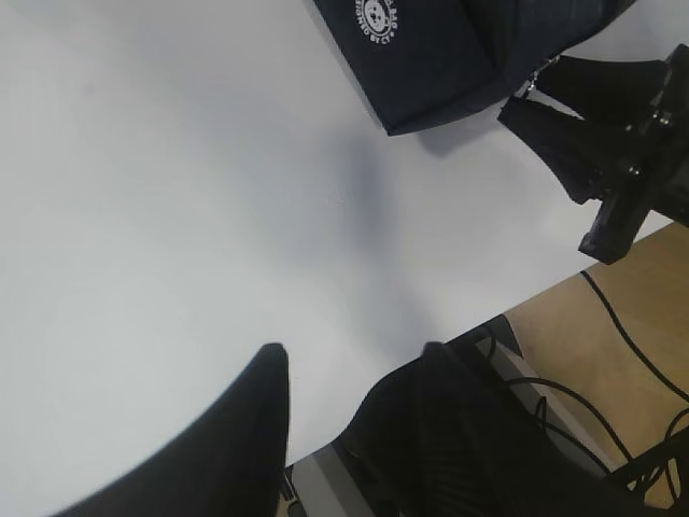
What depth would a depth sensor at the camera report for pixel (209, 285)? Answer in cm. 39.4 cm
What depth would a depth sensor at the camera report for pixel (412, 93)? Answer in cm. 35.6 cm
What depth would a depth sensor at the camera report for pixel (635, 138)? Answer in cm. 25.7 cm
